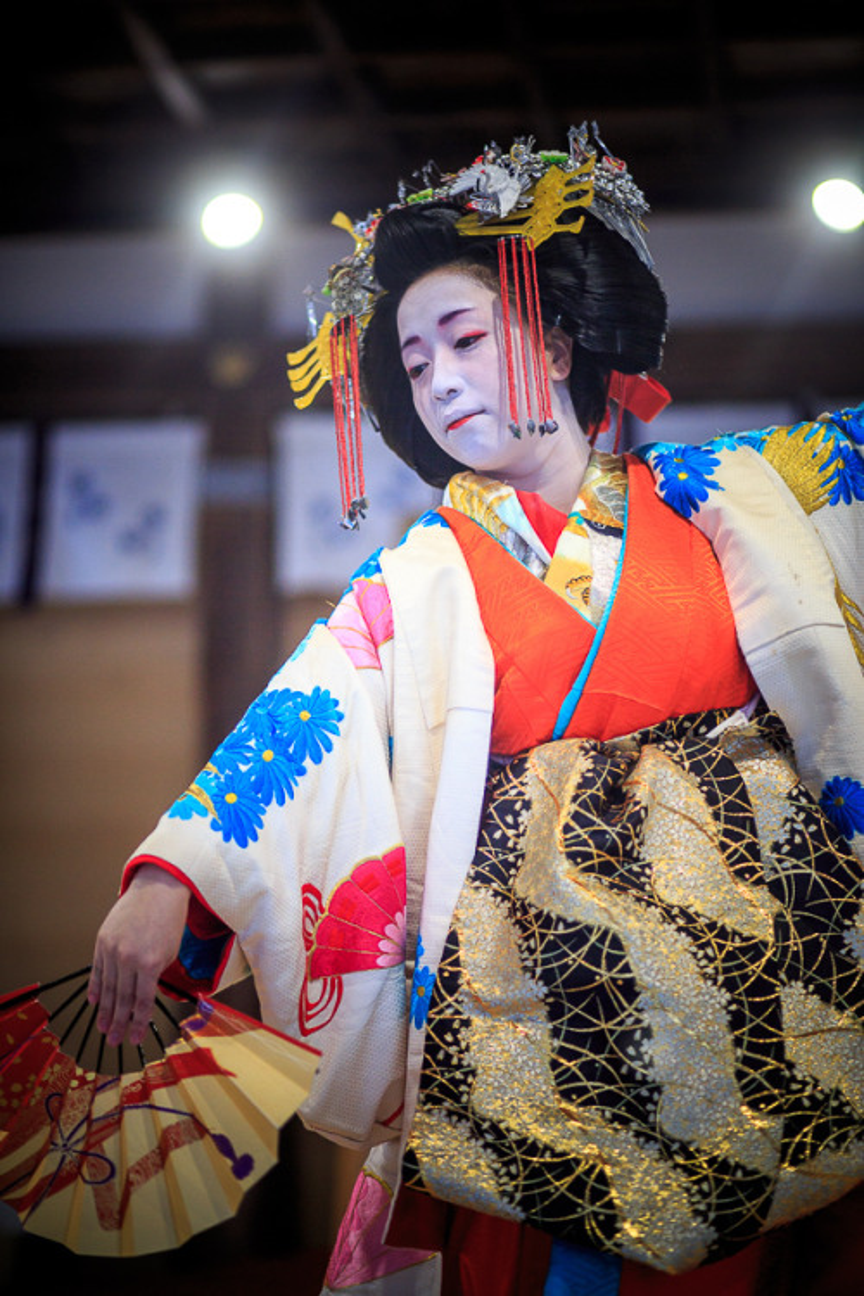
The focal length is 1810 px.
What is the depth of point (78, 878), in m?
2.468
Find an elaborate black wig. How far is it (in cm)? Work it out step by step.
Position in the image: (567, 301)
Edge pixels: (363, 339), (664, 294)
Size in pixels = √((664 - 363)² + (339 - 294)²) = 304 px
Physical size ≈ 30.0 cm
Distance from the camera = focal length · physical size / size in pixels = 1810 · 30.0 / 304 = 178.6 cm
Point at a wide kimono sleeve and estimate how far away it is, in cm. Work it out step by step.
Position in the image: (310, 861)
Edge pixels: (330, 1136), (356, 576)
Size in pixels = √((356 - 330)² + (1136 - 576)²) = 561 px
Physical size ≈ 47.5 cm
Distance from the camera = focal length · physical size / size in pixels = 1810 · 47.5 / 561 = 153.3 cm
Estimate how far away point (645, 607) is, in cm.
158.8
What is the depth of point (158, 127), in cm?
263.5
